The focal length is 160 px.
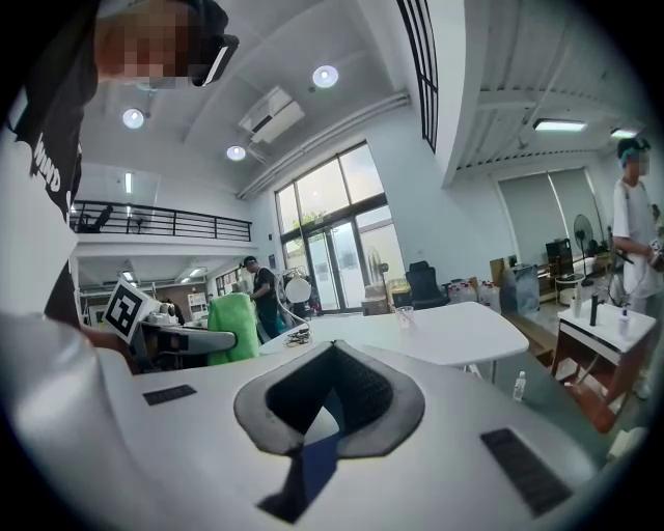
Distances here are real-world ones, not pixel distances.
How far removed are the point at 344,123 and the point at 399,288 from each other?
4268 mm

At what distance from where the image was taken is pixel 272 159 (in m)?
4.495

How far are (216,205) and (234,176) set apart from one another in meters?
1.430

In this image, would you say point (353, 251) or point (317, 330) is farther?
point (353, 251)

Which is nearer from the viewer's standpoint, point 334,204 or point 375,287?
point 375,287

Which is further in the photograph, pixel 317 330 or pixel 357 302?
pixel 357 302

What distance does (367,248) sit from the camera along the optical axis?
12.418 feet

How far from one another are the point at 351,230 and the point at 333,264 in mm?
1015

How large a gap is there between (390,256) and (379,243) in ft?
1.379

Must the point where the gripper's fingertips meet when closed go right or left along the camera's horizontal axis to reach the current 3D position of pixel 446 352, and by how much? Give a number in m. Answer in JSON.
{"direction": "right", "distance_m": 0.380}

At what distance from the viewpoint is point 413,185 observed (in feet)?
9.771

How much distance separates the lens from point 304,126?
383.1cm

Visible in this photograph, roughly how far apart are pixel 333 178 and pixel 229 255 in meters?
3.924

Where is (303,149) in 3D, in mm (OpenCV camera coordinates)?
(-829, -3250, 3824)

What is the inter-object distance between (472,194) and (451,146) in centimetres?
151.2

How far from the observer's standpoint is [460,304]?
0.795 metres

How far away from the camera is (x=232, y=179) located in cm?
477.1

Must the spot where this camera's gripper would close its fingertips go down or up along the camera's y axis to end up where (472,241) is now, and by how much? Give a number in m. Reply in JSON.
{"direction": "up", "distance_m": 0.522}

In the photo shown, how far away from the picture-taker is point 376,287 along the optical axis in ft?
10.855

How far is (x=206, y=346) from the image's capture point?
0.162 m

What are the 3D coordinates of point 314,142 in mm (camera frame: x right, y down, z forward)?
(-492, -3354, 3661)

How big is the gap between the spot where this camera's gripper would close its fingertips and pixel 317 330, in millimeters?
925

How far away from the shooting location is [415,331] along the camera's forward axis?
64.4cm

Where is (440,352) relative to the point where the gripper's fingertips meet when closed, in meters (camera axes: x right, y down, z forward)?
(0.365, 0.237, 0.319)

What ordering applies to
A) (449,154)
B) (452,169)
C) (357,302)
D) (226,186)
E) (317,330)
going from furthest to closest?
1. (226,186)
2. (357,302)
3. (452,169)
4. (449,154)
5. (317,330)

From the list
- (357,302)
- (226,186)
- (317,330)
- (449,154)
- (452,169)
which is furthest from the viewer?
(226,186)

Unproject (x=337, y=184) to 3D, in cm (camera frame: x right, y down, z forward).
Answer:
(13.3, -225.0, 408.9)
